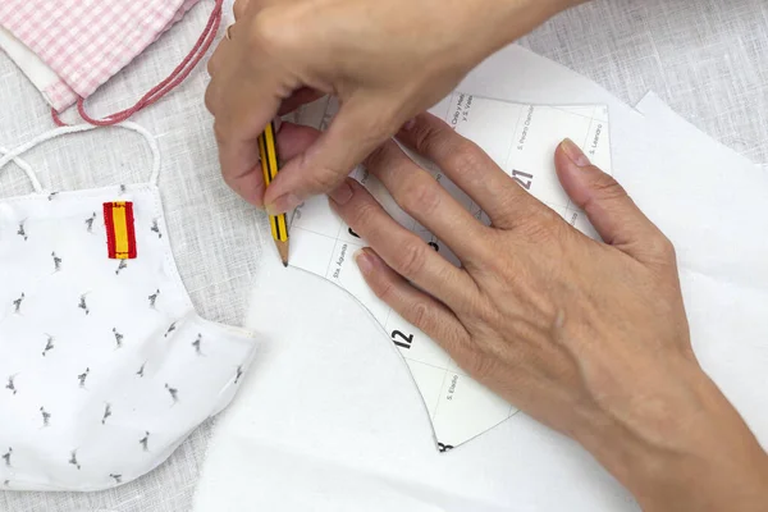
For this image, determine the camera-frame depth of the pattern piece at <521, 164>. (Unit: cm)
47.8 centimeters
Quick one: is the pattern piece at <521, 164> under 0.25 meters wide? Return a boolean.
true
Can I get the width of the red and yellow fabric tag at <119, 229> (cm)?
1.2 centimeters
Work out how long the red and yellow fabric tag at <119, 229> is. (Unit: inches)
1.0 inches
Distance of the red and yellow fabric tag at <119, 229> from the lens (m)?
0.471 meters
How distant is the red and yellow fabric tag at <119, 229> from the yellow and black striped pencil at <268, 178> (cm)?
7.3 centimeters
